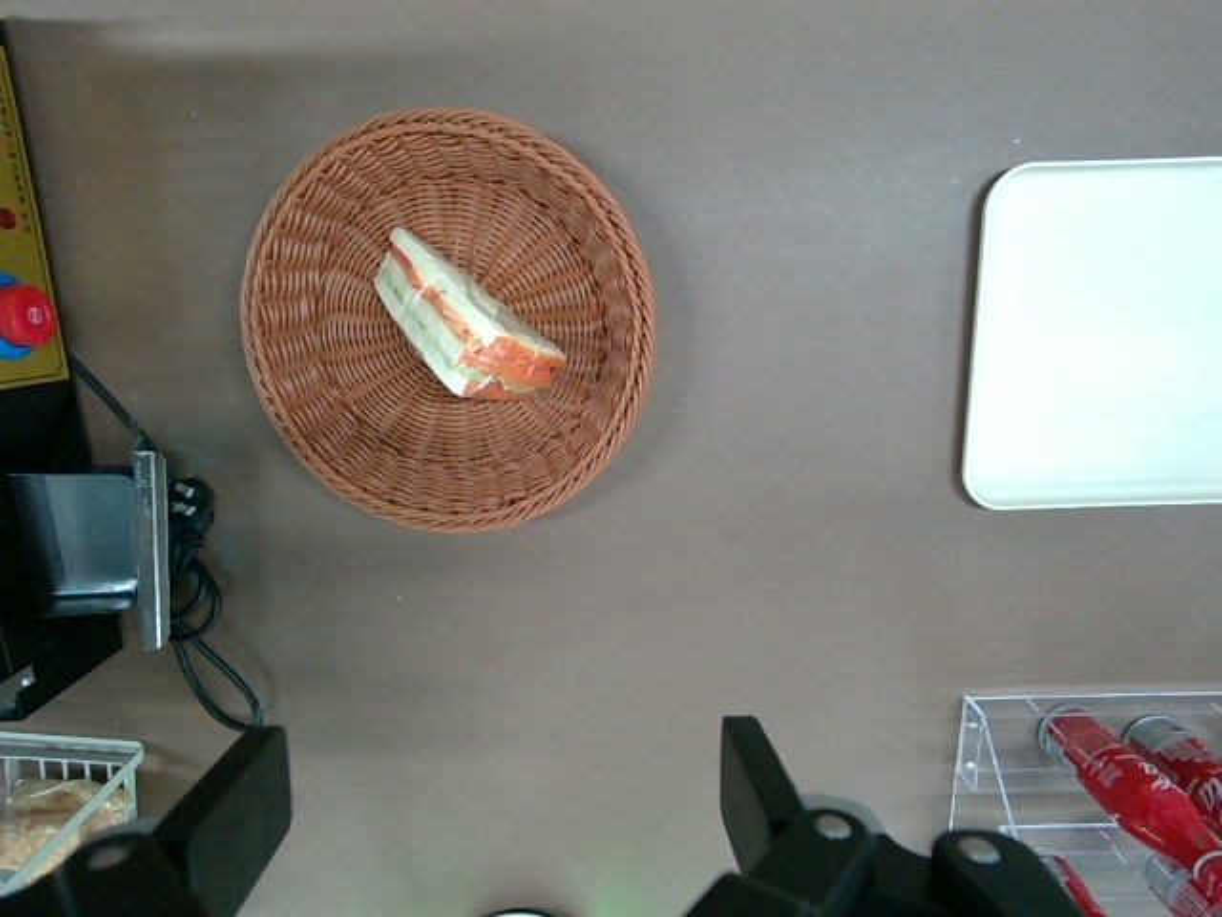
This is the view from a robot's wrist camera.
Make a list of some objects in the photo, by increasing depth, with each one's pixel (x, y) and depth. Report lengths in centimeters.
1. wrapped sandwich: [468, 339]; 45.8 cm
2. red emergency stop button: [27, 316]; 51.0 cm
3. red bottle: [1148, 805]; 54.2 cm
4. round wicker basket: [333, 373]; 57.2 cm
5. white rectangular tray: [1096, 363]; 58.2 cm
6. white plastic basket: [111, 763]; 64.9 cm
7. clear plastic bin: [1005, 782]; 67.3 cm

